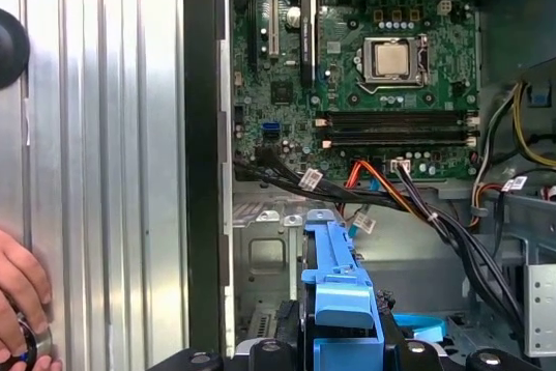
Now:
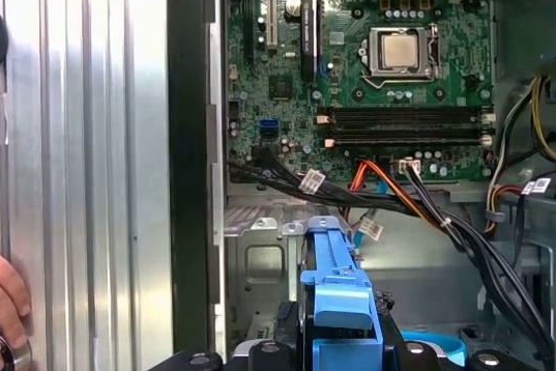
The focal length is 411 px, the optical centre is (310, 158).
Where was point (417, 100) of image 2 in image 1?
[408, 104]
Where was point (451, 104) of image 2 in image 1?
[440, 108]
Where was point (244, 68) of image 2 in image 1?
[248, 75]
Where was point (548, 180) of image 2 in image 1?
[524, 178]
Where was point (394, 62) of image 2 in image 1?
[387, 70]
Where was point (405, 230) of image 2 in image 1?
[396, 224]
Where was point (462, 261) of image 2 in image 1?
[448, 253]
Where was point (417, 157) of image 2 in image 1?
[408, 157]
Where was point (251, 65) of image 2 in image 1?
[254, 73]
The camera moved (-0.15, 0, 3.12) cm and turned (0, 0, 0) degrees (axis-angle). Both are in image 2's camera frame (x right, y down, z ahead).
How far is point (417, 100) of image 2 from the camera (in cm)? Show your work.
Same point in image 1: (408, 104)
Lens distortion: small
Corrected for the turn = (408, 104) rotated by (0, 0, 0) degrees = (408, 104)
Disparity in x = 408 - 417 = -9 px, too small to triangulate
Depth by eye ~ 37.7 cm
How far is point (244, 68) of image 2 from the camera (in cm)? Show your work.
Same point in image 1: (248, 75)
Lens distortion: small
Corrected for the turn = (248, 75) rotated by (0, 0, 0) degrees = (248, 75)
Disparity in y = 75 - 68 = 7 px, too small to triangulate
Depth by eye ~ 37.2 cm
